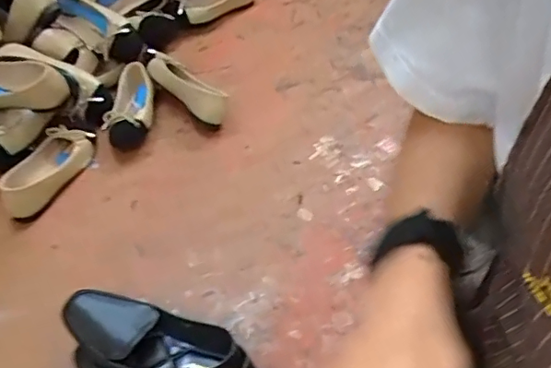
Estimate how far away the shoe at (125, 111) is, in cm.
95.7
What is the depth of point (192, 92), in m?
0.942
